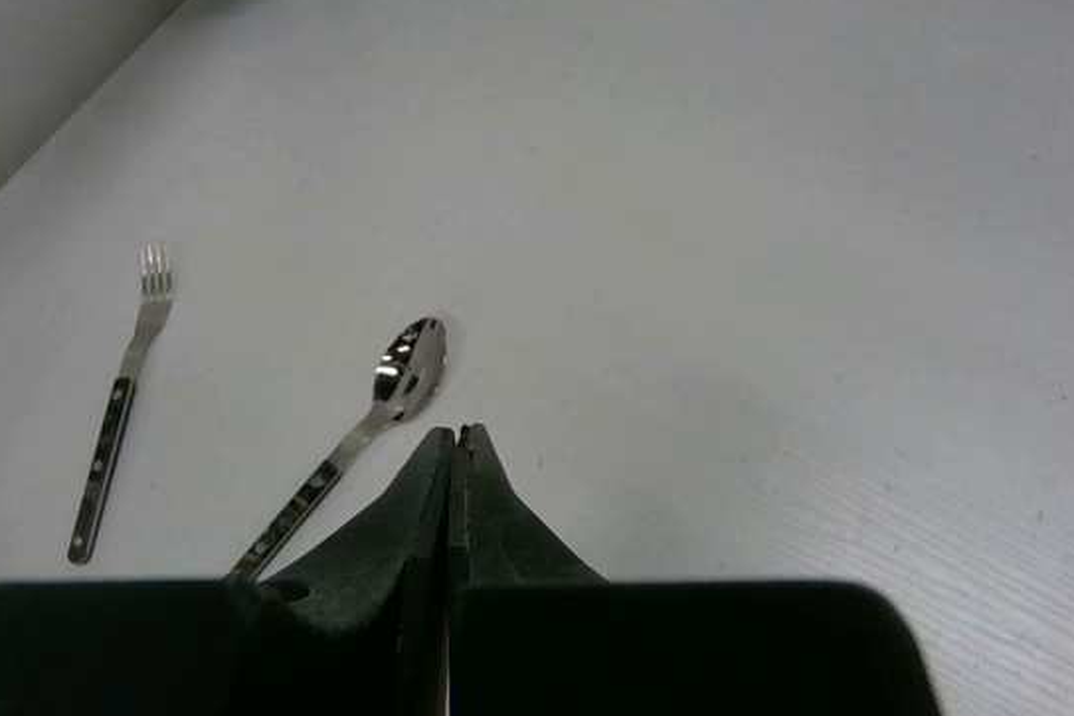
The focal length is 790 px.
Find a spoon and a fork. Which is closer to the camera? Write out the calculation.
Spoon: pixel (410, 370), depth ≈ 42.5 cm
Fork: pixel (155, 266), depth ≈ 54.8 cm
Compare the depths: 42.5 < 54.8
Answer: spoon
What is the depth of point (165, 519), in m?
0.453
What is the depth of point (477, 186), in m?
0.501
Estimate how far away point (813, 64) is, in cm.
47.1
